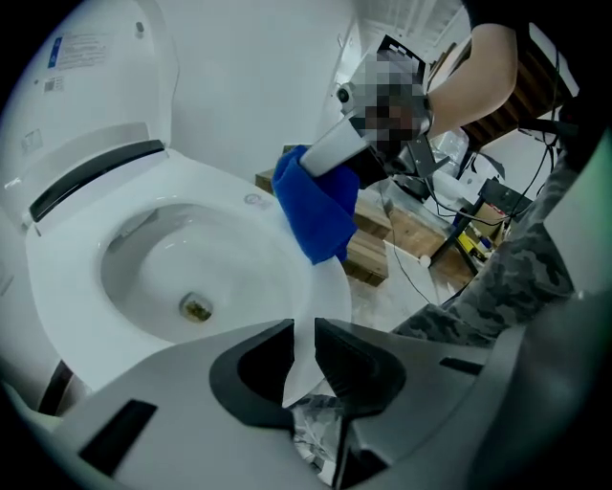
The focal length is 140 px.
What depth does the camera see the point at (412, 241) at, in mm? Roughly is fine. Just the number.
1022
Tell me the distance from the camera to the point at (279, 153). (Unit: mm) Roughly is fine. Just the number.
1114
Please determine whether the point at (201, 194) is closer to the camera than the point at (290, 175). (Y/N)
N
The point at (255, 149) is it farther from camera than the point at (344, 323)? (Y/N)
Y
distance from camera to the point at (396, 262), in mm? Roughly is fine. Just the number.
969
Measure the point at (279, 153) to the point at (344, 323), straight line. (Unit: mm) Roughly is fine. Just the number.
1347
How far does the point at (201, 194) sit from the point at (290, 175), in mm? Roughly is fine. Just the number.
203
